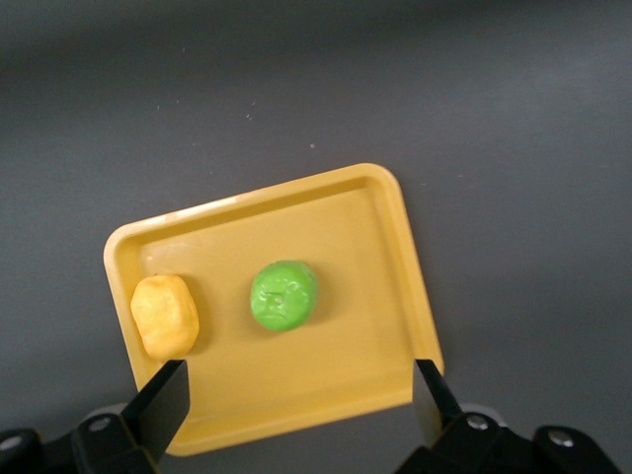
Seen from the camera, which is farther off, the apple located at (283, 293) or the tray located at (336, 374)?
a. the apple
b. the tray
b
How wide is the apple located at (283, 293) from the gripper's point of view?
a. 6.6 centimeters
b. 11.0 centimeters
a
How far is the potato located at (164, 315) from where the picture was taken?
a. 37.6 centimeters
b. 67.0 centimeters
a
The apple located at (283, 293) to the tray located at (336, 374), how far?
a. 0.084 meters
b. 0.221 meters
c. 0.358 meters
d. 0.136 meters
d
